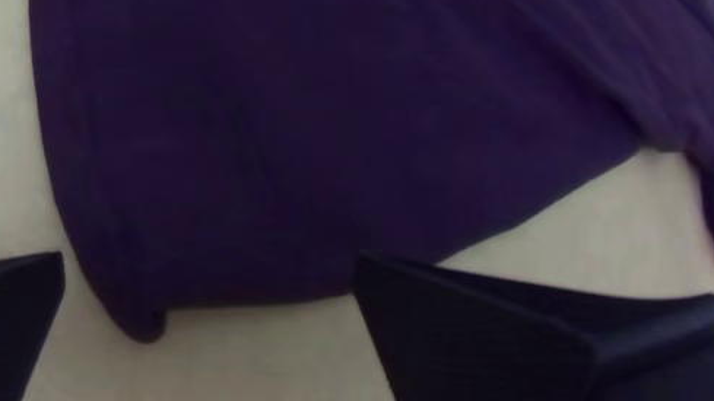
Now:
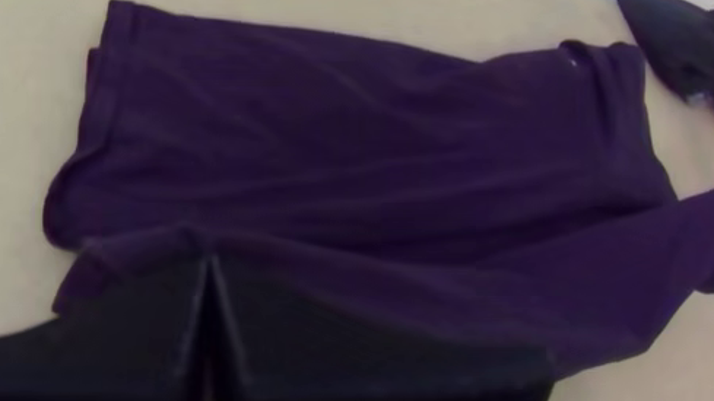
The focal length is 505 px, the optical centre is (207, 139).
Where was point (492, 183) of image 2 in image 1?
out of view
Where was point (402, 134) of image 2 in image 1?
out of view
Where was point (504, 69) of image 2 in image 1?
out of view
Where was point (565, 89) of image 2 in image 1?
out of view
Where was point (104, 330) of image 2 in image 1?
on the gripper
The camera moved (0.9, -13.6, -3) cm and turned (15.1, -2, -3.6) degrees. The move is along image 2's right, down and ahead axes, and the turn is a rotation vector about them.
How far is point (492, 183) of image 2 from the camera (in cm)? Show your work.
Same point in image 1: out of view, so can't triangulate
Depth by eye ≈ 29.7 cm
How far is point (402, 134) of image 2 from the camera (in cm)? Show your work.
Same point in image 1: out of view, so can't triangulate
Depth by eye ≈ 30.7 cm
